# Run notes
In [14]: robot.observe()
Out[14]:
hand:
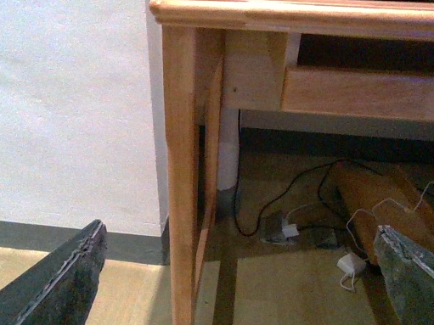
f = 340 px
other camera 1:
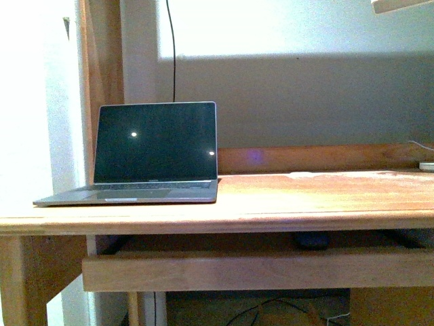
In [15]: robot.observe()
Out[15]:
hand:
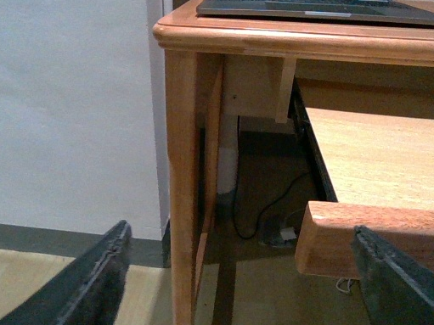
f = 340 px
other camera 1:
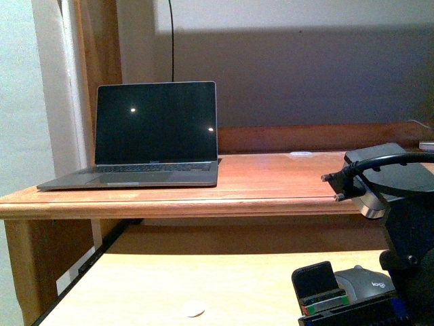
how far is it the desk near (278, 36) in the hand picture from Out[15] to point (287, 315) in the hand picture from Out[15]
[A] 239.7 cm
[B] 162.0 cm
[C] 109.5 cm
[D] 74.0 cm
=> D
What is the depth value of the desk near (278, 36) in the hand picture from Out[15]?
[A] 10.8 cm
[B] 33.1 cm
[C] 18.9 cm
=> B
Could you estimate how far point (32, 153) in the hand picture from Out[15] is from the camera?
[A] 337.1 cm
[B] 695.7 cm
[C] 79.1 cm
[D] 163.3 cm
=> C
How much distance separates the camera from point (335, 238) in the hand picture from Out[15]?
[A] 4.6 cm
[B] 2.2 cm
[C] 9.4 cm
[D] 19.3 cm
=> D
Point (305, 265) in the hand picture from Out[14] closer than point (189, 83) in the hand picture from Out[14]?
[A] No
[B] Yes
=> A
